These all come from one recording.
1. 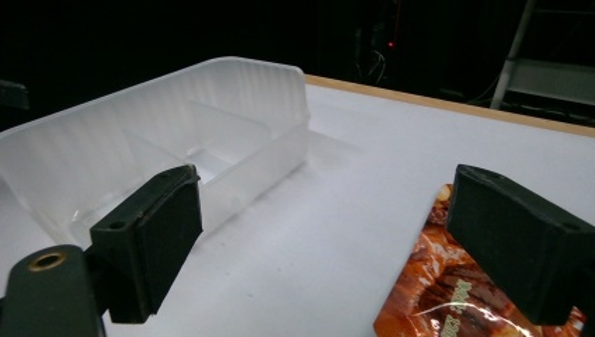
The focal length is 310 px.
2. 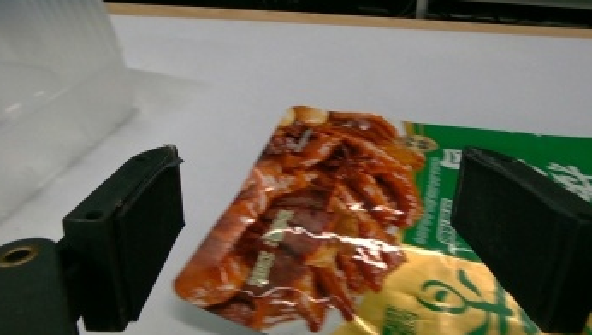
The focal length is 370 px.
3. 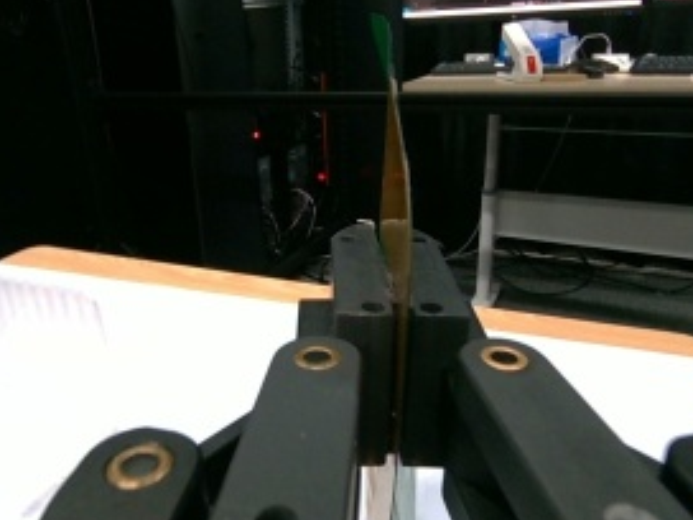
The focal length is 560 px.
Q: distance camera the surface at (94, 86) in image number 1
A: 114.6 centimeters.
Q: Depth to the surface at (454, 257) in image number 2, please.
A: 16.9 centimeters.
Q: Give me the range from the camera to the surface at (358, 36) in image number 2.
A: 36.6 centimeters.
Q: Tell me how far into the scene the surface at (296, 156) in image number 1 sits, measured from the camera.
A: 30.8 centimeters.
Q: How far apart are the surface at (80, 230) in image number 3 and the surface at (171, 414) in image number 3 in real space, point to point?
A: 142.0 centimeters.
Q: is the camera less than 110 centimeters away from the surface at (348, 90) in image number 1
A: Yep.
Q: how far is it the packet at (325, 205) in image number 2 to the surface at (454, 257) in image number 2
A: 6.4 centimeters.
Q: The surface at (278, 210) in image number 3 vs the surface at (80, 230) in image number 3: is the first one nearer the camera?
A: Nope.
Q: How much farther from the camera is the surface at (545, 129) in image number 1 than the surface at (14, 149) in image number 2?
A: 11.9 centimeters.
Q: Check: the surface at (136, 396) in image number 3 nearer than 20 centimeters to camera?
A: Nope.
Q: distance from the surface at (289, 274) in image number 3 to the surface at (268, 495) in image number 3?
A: 189.5 centimeters.
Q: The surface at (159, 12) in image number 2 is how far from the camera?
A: 50.6 centimeters.
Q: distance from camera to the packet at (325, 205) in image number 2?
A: 19.6 centimeters.
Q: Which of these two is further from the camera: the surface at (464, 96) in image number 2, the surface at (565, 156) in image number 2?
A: The surface at (464, 96) in image number 2.
